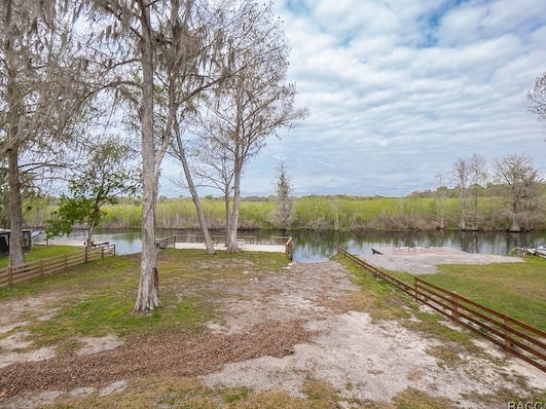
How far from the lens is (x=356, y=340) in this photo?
21.5 ft

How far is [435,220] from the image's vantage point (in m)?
48.9

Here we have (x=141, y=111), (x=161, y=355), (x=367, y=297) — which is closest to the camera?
(x=161, y=355)

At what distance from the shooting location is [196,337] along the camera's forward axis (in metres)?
6.40

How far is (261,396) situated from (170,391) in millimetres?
1423

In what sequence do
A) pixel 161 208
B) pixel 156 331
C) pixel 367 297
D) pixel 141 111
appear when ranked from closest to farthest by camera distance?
pixel 156 331, pixel 141 111, pixel 367 297, pixel 161 208

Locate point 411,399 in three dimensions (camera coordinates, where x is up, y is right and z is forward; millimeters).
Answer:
(-2916, 2059, 4518)

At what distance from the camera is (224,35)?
26.1 ft

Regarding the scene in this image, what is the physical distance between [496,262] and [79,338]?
858 inches

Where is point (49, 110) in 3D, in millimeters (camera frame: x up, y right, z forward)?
(2080, -4940, 6030)

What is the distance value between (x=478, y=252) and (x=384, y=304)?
2660 centimetres

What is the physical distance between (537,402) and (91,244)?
2398 centimetres

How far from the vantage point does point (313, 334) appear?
22.2 ft

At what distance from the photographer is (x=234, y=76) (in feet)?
28.5

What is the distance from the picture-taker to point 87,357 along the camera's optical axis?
211 inches

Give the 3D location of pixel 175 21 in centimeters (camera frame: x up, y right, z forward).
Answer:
(467, -250, 711)

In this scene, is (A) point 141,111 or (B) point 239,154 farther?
(B) point 239,154

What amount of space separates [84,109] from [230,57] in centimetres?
424

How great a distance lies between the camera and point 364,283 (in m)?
12.2

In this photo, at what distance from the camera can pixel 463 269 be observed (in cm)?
1652

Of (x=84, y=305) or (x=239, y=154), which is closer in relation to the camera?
(x=84, y=305)

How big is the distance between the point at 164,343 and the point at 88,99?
246 inches

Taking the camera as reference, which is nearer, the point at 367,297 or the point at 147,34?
the point at 147,34
